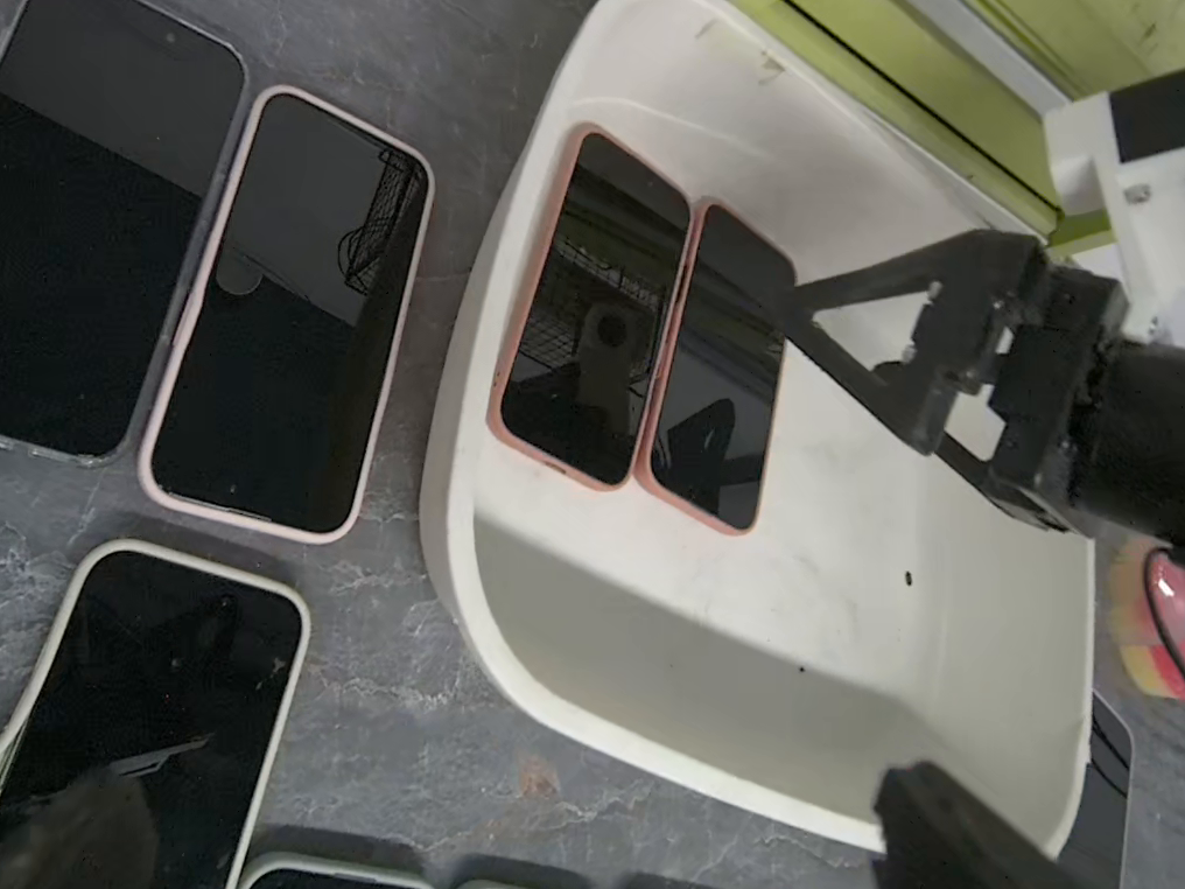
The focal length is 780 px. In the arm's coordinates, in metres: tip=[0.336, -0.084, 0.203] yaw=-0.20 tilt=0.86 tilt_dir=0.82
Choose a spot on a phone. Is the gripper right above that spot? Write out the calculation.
Phone: at (13, 344)
Going straight down, the gripper lands at: (205, 649)
Error right in the image ≈ -0.062 m
Error up in the image ≈ 0.086 m
Image right, in the arm's axes = (cos(yaw), sin(yaw)) = (cos(-0.20), sin(-0.20)) = (0.980, -0.199)
Image up, in the arm's axes = (-sin(yaw), cos(yaw)) = (0.199, 0.980)
Move = error right × image right + error up × image up = -0.062 × (0.980, -0.199) + 0.086 × (0.199, 0.980) = (-0.044, 0.097) m
New position = tip + move = (0.336, -0.084) + (-0.044, 0.097) = (0.292, 0.013) m
Length of the move = √((-0.044)² + 0.097²) = 0.107 m
Lined up (within 0.02 m)? 0.107 ≥ 0.02, so no
